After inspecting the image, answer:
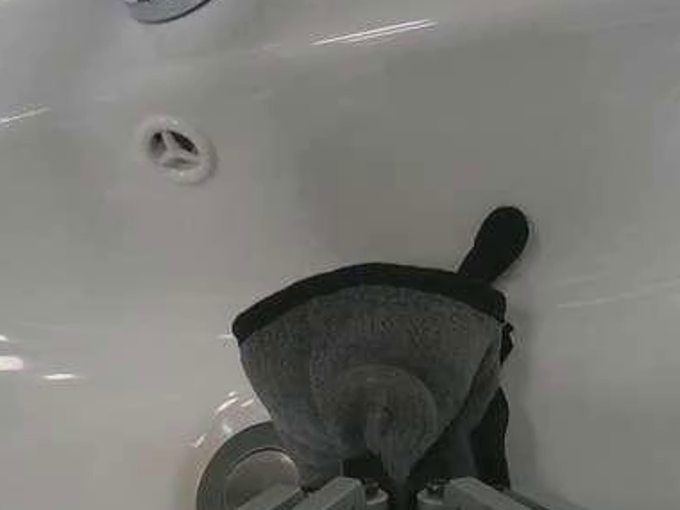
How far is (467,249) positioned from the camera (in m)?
0.255

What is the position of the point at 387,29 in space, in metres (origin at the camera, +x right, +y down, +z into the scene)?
(0.014, -0.067, 0.215)

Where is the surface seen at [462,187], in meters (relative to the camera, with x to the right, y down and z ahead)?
(0.042, -0.023, 0.239)

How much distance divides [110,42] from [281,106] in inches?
3.37

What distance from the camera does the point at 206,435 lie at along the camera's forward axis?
30.2 cm

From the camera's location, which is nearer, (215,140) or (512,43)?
(512,43)

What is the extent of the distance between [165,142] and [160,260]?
0.061 metres

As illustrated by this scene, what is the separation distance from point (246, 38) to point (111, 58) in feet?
0.202

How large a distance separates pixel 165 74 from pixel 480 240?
12.4cm

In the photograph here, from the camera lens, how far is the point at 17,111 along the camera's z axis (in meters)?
0.277

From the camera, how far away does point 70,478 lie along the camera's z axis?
1.013ft

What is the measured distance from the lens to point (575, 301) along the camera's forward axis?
0.775ft

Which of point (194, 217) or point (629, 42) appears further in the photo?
point (194, 217)

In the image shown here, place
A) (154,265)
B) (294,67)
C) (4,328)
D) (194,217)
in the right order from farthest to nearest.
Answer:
(4,328) > (154,265) > (194,217) > (294,67)

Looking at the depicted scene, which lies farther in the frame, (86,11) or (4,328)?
(4,328)

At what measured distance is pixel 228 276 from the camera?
295 mm

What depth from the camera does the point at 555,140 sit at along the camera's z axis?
219mm

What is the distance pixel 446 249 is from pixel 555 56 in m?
0.081

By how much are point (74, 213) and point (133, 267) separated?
3.2cm

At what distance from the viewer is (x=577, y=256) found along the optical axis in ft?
0.777

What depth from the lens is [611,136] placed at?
213 mm

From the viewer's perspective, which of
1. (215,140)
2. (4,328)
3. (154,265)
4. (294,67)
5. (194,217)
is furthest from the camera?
(4,328)

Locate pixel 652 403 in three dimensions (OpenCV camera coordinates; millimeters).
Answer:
(98, 46, 213)
